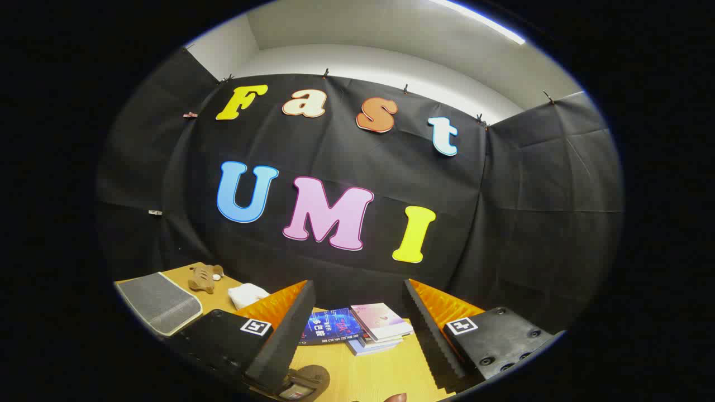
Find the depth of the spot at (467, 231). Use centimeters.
86.6 centimeters
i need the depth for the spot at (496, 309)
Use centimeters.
6.5 centimeters
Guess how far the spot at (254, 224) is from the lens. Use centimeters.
74.2 centimeters
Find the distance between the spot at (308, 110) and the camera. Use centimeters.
79.4 centimeters
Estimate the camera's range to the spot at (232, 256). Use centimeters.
72.4 centimeters
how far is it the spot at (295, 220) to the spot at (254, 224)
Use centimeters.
21.0 centimeters
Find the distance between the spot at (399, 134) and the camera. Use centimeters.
83.7 centimeters
